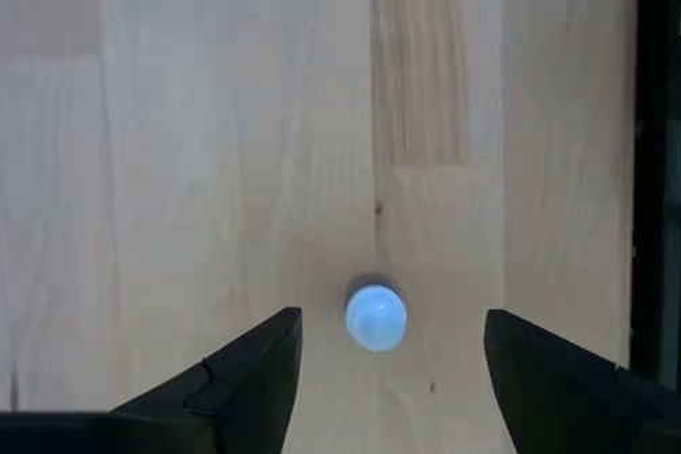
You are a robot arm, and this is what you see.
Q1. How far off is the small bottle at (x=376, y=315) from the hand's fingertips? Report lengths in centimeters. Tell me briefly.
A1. 1.5 centimeters from the fingertips.

